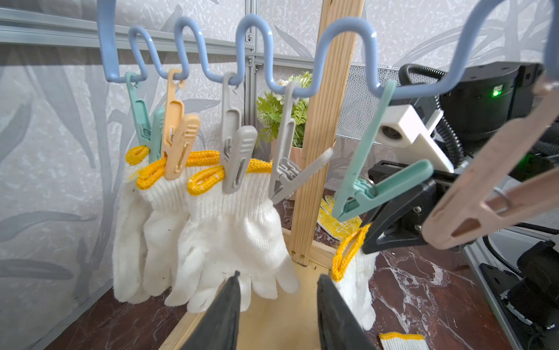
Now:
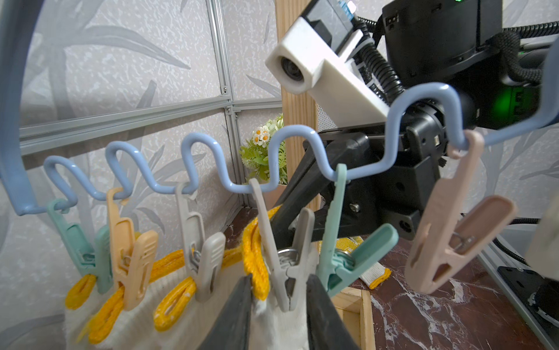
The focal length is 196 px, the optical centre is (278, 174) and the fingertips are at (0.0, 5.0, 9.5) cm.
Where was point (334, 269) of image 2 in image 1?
[354, 194]
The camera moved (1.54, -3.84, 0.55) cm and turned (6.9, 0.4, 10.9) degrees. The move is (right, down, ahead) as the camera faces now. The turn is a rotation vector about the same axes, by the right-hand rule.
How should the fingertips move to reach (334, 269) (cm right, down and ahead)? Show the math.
Match in image 1: (354, 194)
Lens distortion: small
With the camera's turn undone = (354, 194) rotated by (-6.9, -0.4, -10.9) degrees = (358, 203)
Disparity in y = 203 − 269 = -66 px
Pixels from centre = 203 − 174 = 29 px
Depth = (focal length × move down − pixels from centre × move ahead) / disparity = (196 × (-3.84) − 29 × 0.55) / (-66) = (-752.64 − 15.95) / (-66) = -768.59 / (-66) = 11.6 cm
Right of the camera ≈ 3.4 cm
Down from the camera ≈ 5.3 cm
Offset = (right, down, depth) − fingertips = (3.4, 5.3, 11.6) − (0.0, 5.0, 9.5) = (3.4, 0.3, 2.1) cm
Between the fingers? no
